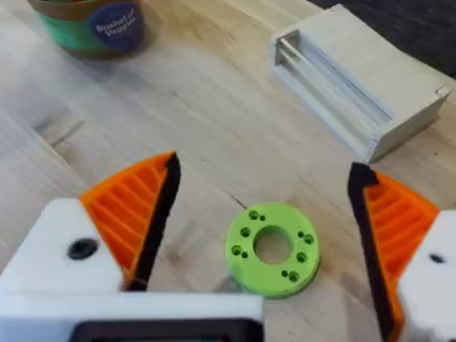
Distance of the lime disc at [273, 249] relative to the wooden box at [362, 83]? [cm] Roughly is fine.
20

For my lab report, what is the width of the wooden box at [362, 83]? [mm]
120

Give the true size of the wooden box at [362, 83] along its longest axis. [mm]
191

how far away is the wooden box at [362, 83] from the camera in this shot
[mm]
424

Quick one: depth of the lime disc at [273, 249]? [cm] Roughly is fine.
37

